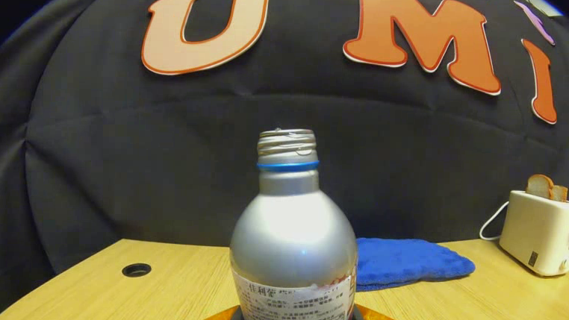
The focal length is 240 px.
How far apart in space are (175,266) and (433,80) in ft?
1.807

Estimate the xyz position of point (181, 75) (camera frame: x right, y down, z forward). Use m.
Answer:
(-0.167, -0.165, 0.347)

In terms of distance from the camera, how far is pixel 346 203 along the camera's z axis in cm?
37.5

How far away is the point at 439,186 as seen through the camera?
371mm

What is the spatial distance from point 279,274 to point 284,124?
1.004 ft

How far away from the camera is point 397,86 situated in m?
0.343

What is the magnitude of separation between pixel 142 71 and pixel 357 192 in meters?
0.440

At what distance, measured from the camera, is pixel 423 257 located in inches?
11.03

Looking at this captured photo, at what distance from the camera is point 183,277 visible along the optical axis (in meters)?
0.274

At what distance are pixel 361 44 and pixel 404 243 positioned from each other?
372 mm

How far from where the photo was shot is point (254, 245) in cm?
8.0

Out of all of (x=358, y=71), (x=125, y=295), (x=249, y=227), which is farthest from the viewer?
(x=358, y=71)

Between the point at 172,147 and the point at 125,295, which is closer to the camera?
the point at 125,295

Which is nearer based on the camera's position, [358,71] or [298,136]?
[298,136]

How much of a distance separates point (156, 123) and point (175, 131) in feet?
0.134

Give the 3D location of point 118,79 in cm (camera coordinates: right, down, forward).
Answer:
(-30.2, -19.0, 34.2)

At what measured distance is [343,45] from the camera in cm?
33.6

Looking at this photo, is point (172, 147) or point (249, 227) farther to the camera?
point (172, 147)

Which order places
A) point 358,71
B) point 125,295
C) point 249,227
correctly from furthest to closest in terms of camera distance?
point 358,71 > point 125,295 > point 249,227

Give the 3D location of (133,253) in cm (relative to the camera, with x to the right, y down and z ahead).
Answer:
(-27.7, 17.4, 33.6)

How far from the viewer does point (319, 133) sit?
359 mm

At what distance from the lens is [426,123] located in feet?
1.156

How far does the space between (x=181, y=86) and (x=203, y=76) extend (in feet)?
0.130
